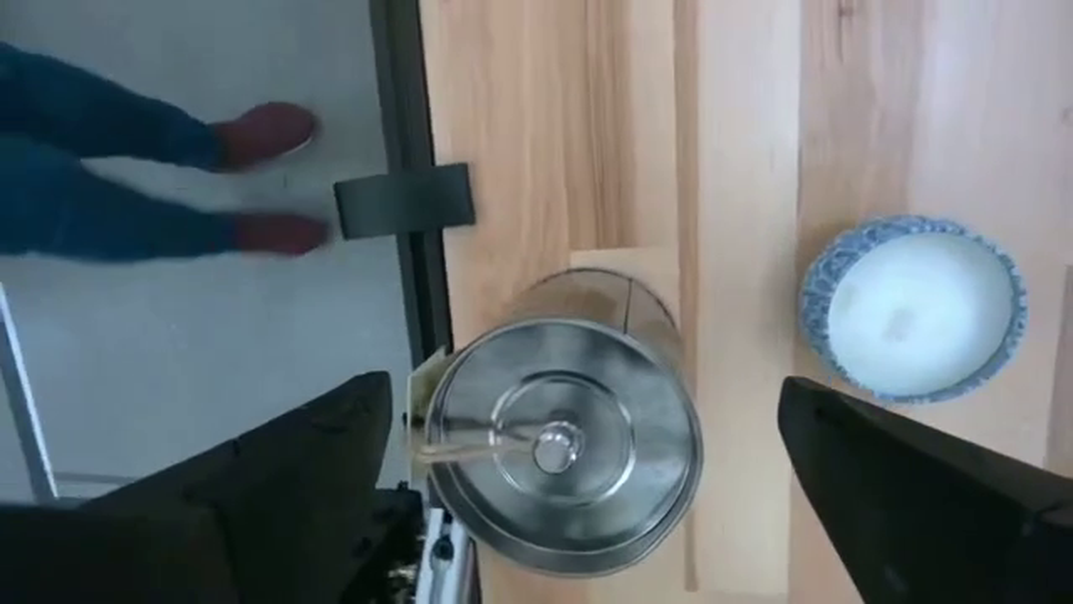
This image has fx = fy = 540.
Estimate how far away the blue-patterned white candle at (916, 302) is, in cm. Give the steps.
Actual span ≈ 5.8 cm
Opposite edges: (866, 389), (961, 225)
Span in pixels = √((961 − 866)² + (389 − 225)²) = 190 px
Depth = focal length × actual span / span in pixels = 540 × 5.8 / 190 = 16.5 cm
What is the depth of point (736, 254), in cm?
21.1
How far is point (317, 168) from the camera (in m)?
1.019
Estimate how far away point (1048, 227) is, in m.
0.188
